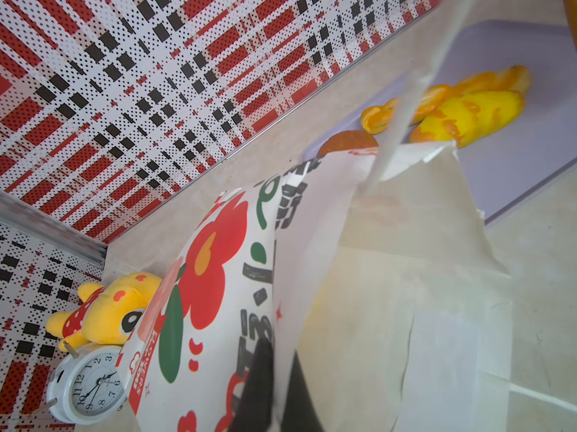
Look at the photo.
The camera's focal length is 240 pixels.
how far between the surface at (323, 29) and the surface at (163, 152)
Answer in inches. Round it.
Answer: It's about 17 in.
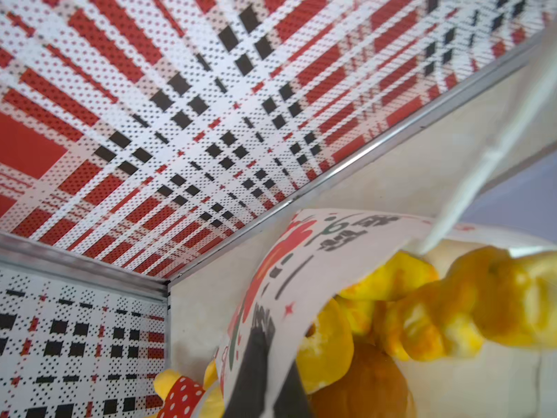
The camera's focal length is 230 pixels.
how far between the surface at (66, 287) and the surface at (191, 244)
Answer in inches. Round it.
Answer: It's about 9 in.
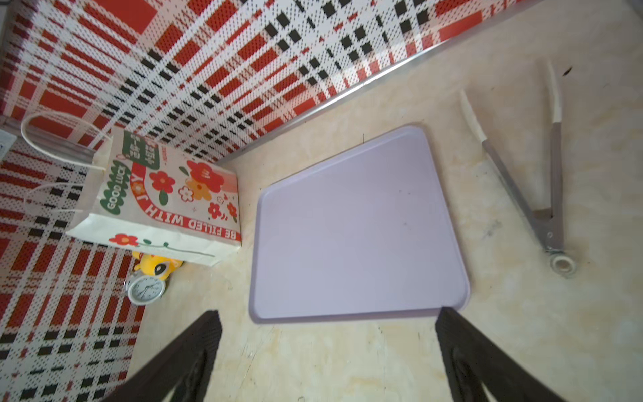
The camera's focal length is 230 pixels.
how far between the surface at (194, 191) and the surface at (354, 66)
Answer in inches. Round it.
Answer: It's about 17 in.
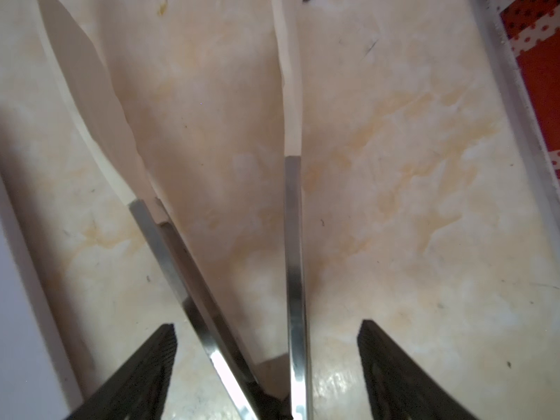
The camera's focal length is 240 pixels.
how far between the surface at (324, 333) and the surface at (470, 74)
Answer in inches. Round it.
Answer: It's about 6 in.
